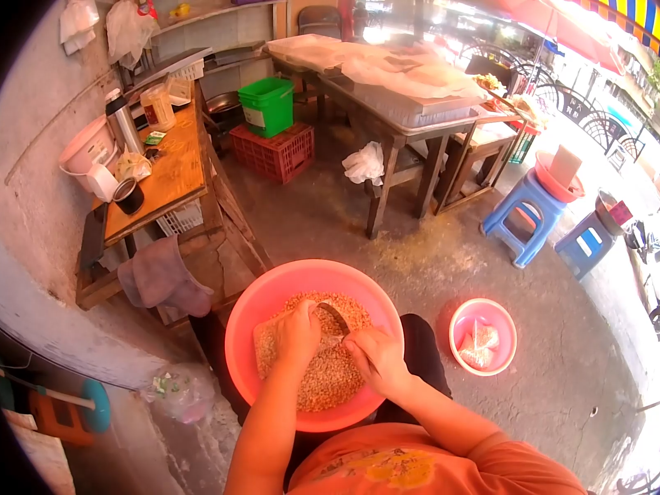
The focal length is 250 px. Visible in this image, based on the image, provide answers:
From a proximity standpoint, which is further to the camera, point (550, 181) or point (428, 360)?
point (550, 181)

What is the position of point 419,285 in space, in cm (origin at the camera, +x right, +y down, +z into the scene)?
(37.7, 16.1, 102.4)

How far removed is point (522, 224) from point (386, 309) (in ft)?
4.466

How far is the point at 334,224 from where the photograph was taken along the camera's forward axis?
1196 millimetres

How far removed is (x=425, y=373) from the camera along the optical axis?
1.488 feet

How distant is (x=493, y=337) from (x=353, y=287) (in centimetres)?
70.3

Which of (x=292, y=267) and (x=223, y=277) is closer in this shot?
(x=292, y=267)

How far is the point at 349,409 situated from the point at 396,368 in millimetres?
152

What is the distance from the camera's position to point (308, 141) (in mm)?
1319

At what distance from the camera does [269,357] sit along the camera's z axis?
16.79 inches

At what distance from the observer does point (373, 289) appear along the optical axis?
47.5 cm

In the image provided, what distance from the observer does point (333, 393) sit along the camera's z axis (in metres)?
0.439

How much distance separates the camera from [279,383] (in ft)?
1.092

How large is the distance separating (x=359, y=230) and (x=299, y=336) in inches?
33.73

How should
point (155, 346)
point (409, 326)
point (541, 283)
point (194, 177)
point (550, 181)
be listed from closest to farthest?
point (194, 177), point (409, 326), point (155, 346), point (550, 181), point (541, 283)

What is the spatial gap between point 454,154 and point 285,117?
2.836 feet

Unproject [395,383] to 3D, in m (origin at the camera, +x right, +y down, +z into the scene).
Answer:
(0.087, 0.191, 0.309)

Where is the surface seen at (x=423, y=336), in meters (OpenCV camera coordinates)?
(0.209, 0.202, 0.521)

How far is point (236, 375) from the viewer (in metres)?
0.384

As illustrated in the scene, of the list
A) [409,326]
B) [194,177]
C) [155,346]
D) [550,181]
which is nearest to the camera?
[194,177]

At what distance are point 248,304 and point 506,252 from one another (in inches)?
49.01

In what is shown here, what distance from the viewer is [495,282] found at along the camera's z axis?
3.309 ft

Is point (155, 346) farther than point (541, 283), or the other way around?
point (541, 283)
